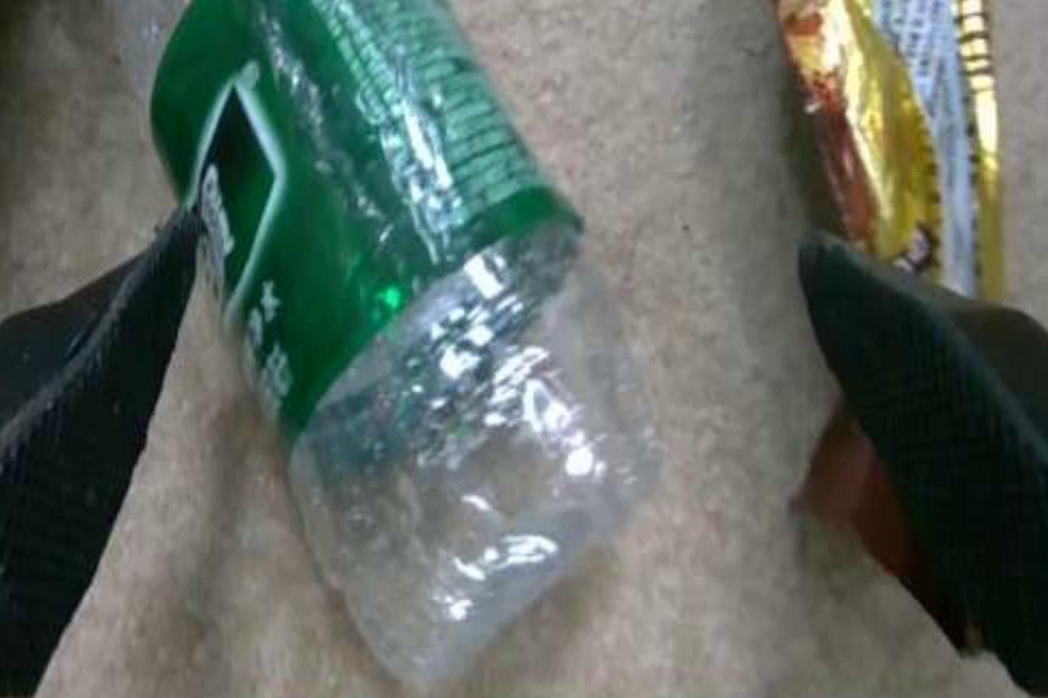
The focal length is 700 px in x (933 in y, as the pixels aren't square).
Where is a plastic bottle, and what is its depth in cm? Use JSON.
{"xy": [415, 302], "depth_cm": 11.2}
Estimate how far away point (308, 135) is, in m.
0.12
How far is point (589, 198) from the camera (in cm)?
18.7
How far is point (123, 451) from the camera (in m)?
0.10
